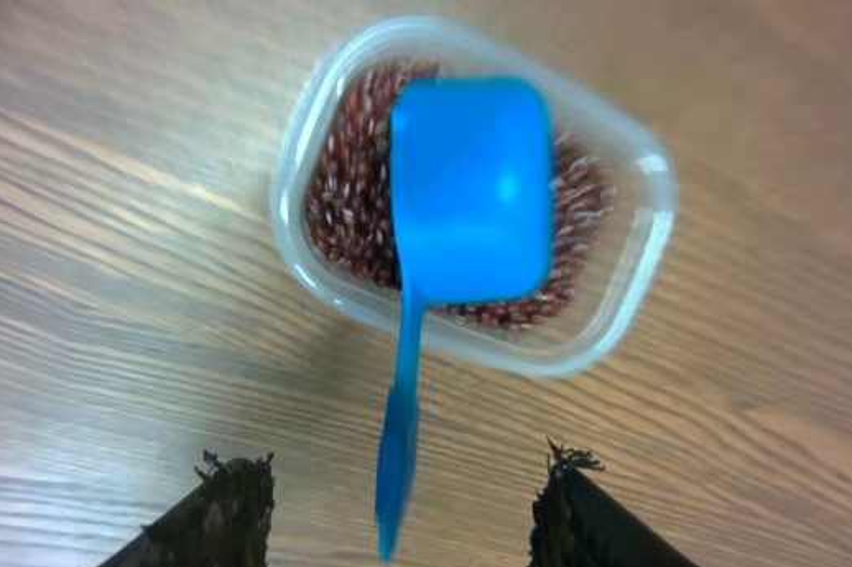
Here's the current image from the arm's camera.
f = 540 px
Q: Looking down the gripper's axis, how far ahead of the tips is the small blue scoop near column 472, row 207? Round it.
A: 4 in
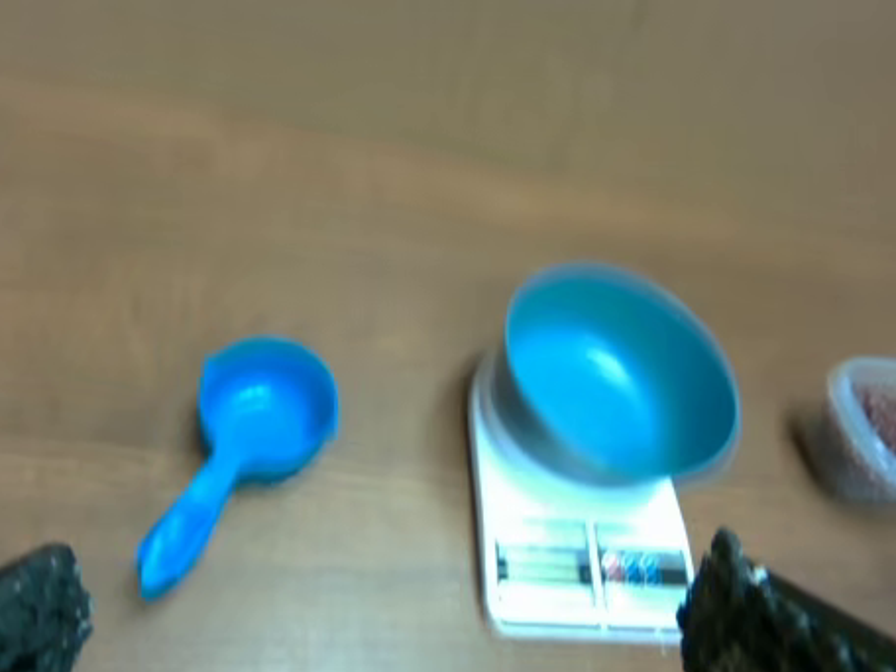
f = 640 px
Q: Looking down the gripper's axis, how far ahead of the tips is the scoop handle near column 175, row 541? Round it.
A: 7 in
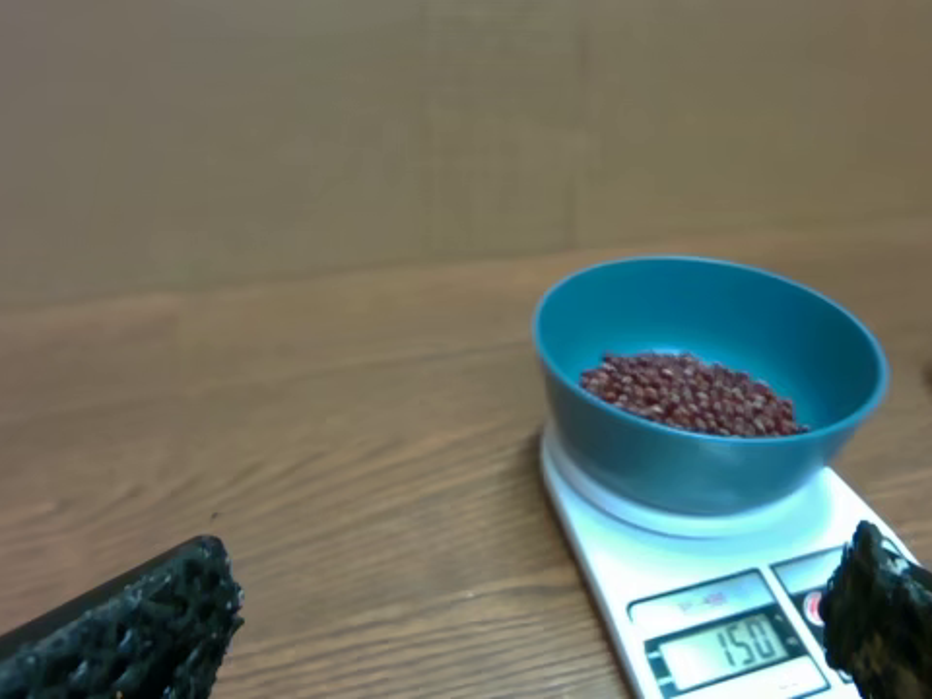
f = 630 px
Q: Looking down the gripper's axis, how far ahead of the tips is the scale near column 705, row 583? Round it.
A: 5 in
